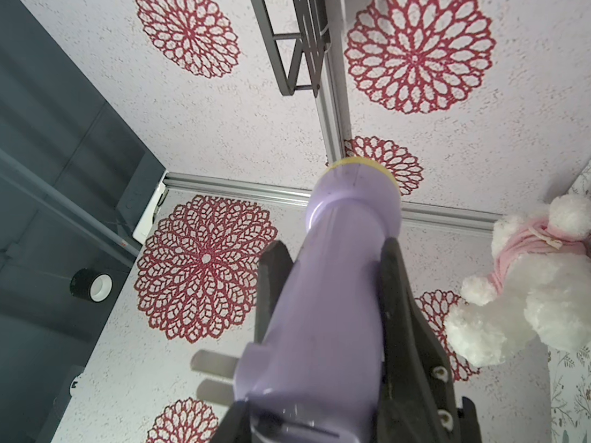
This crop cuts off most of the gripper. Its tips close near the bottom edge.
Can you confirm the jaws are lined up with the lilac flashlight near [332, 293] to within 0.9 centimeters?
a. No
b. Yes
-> a
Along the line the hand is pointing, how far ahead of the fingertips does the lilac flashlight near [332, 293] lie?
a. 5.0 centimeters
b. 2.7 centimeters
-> b
